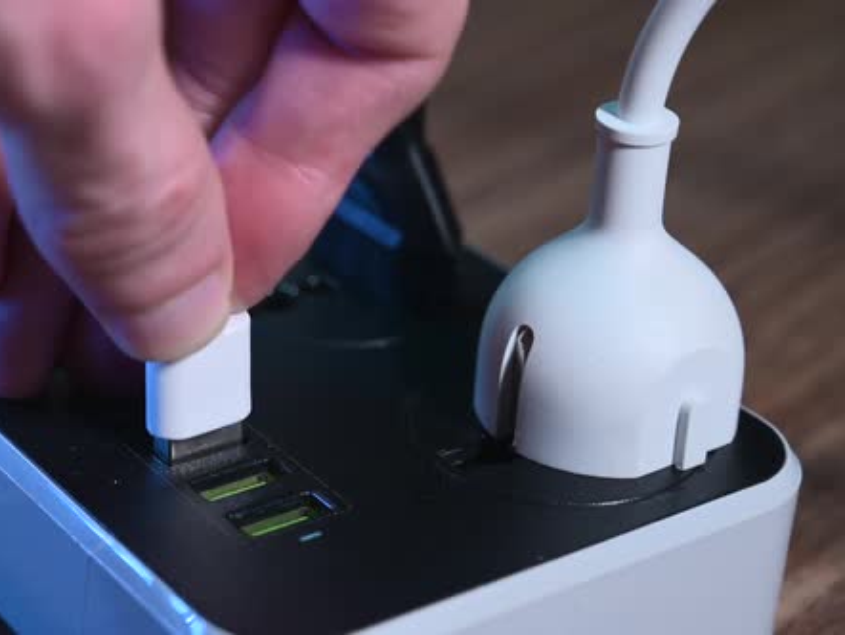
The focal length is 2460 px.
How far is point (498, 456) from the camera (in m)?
0.376
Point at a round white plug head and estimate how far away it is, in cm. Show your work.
Location: (612, 331)
Edges: (597, 473), (639, 129)
Size in pixels = sqrt((639 - 597)**2 + (473 - 129)**2) = 347 px
Actual size ~ 5.1 cm
Distance from the camera = focal length * actual size / size in pixels = 2460 * 5.1 / 347 = 36.2 cm
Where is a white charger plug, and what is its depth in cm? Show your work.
Location: (201, 389)
Edges: (155, 438), (249, 316)
Size in pixels = sqrt((249 - 155)**2 + (438 - 316)**2) = 154 px
Actual size ~ 2.3 cm
Distance from the camera = focal length * actual size / size in pixels = 2460 * 2.3 / 154 = 36.7 cm
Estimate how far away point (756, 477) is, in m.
0.368
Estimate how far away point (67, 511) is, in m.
0.362
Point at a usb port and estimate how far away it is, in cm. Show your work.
Location: (280, 515)
Edges: (234, 525), (329, 503)
Size in pixels = sqrt((329 - 234)**2 + (525 - 503)**2) = 98 px
Actual size ~ 1.4 cm
Distance from the camera = focal length * actual size / size in pixels = 2460 * 1.4 / 98 = 35.1 cm
